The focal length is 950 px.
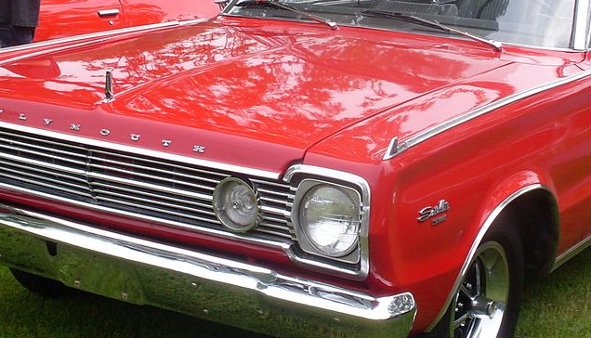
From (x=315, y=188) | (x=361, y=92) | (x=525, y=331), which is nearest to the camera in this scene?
(x=315, y=188)

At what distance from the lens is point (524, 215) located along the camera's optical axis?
137 inches

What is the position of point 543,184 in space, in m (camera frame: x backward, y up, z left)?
(-3.27, -0.05, -0.86)

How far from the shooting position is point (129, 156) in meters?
2.87

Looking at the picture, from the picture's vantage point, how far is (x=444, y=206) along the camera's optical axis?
2.75 m

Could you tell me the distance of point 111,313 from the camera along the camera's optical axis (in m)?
3.90

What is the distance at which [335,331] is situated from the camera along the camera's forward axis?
2621mm

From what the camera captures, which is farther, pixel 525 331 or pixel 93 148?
pixel 525 331

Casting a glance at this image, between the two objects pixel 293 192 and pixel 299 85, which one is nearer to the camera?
pixel 293 192

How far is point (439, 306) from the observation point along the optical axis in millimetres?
2808

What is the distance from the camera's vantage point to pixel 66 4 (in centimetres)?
605

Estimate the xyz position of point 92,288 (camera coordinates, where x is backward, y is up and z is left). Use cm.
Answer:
(-300, -37, 64)

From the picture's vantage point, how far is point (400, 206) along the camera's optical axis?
101 inches

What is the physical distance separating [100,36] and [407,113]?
69.9 inches

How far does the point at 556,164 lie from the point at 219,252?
1.32 meters

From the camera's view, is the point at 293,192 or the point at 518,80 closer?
the point at 293,192

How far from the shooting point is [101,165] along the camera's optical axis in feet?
9.64

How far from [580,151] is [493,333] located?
0.78 meters

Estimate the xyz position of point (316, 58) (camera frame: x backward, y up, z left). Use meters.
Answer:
(-3.49, 0.41, -0.08)

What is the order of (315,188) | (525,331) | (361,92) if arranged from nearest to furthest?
(315,188), (361,92), (525,331)

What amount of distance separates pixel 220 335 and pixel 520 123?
1439 millimetres

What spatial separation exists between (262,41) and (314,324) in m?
1.51

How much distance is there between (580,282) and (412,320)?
6.40 ft
